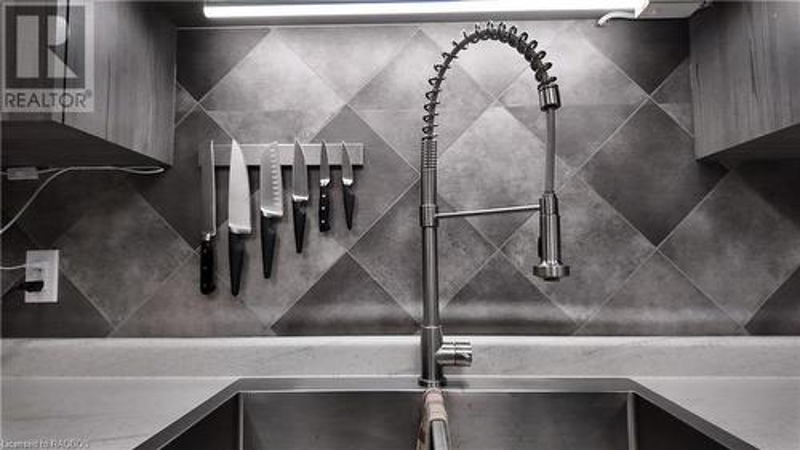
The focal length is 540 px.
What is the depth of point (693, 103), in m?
1.197
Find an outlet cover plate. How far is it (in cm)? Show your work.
Position in the image: (42, 273)
Edges: (42, 250), (44, 301)
Size in pixels = √((44 - 42)² + (301 - 250)²) = 51 px
True size ≈ 11.3 cm
Depth = focal length · true size / size in pixels = 540 · 11.3 / 51 = 119.6 cm
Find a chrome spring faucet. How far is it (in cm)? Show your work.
Position in the image: (432, 215)
Edges: (439, 385), (516, 29)
Size in pixels = √((516 - 439)² + (385 - 29)²) = 364 px
True size ≈ 66.5 cm
Depth = focal length · true size / size in pixels = 540 · 66.5 / 364 = 98.7 cm
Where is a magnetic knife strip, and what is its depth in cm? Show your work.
Position in the image: (290, 152)
Edges: (215, 154), (362, 152)
Size in pixels = √((362 - 215)² + (154 - 152)²) = 147 px
True size ≈ 32.7 cm
Depth = focal length · true size / size in pixels = 540 · 32.7 / 147 = 120.1 cm
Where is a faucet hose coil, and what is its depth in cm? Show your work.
Position in the image: (474, 39)
Edges: (426, 95), (536, 42)
Size in pixels = √((536 - 426)² + (95 - 42)²) = 122 px
True size ≈ 21.7 cm
Depth = focal length · true size / size in pixels = 540 · 21.7 / 122 = 96.0 cm
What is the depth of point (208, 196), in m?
1.194
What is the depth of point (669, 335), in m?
1.166
